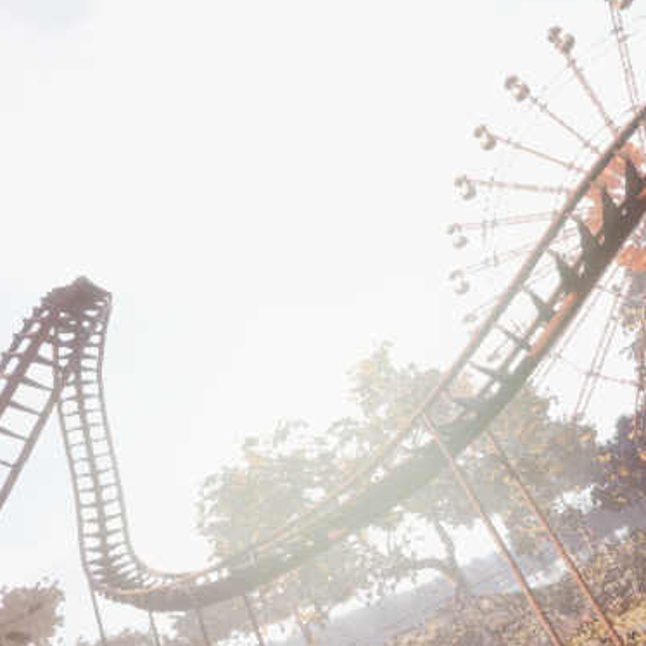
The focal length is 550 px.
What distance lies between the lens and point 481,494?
67.1 meters

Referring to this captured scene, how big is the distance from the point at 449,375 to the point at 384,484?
13.3 feet

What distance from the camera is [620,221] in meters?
13.1

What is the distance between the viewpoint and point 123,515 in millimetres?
26859

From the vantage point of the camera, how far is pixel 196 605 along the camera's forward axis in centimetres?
1664

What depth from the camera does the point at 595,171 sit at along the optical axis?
12885 mm

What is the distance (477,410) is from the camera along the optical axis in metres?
13.0

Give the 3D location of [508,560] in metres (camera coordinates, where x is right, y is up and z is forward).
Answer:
(3.86, -5.04, 11.26)

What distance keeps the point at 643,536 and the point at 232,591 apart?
7350 cm

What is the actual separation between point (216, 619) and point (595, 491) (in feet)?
181

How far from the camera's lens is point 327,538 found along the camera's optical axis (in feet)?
54.0

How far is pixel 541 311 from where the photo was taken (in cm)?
1285

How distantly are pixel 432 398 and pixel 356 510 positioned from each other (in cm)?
509

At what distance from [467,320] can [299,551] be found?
2071 inches

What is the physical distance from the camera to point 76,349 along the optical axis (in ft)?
62.3

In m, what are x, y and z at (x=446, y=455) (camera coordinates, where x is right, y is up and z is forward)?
(2.81, -3.12, 12.53)

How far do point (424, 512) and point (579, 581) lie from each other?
4769cm

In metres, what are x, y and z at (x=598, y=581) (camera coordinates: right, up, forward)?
(28.70, -27.39, 56.53)
